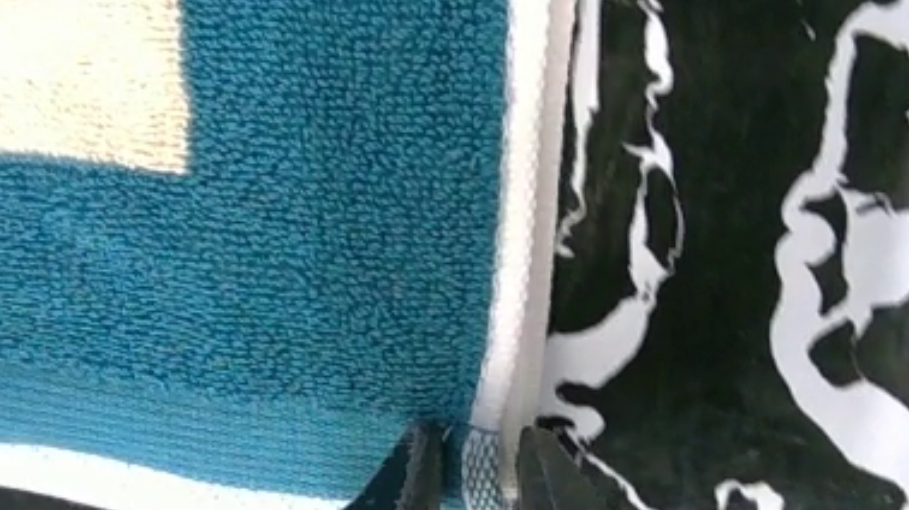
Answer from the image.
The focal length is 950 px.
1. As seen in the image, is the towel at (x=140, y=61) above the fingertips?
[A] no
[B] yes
B
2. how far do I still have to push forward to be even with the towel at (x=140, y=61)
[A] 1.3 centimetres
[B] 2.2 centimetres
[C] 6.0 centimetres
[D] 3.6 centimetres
D
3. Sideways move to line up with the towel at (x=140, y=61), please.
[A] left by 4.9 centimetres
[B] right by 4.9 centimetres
A
